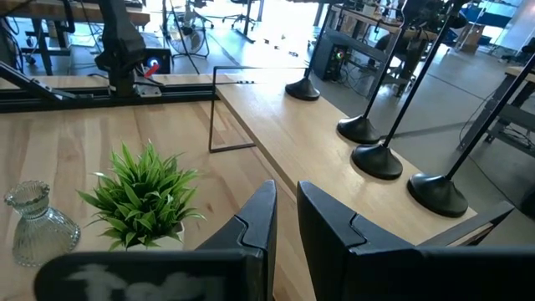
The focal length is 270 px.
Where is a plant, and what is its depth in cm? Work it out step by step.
Pixel: (142, 200)
Endpoints: (89, 203), (189, 187)
Apparent size = √((189 − 89)² + (203 − 187)²) = 101 px
True size ≈ 10.1 cm
Depth = focal length × true size ÷ apparent size = 270 × 10.1 ÷ 101 = 27.0 cm
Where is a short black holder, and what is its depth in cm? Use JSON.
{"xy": [302, 90], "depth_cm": 51.2}
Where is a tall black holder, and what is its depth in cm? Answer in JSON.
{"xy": [433, 191], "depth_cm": 32.2}
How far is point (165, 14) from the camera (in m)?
3.35
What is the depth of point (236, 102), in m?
0.45
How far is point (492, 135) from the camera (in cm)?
262.5
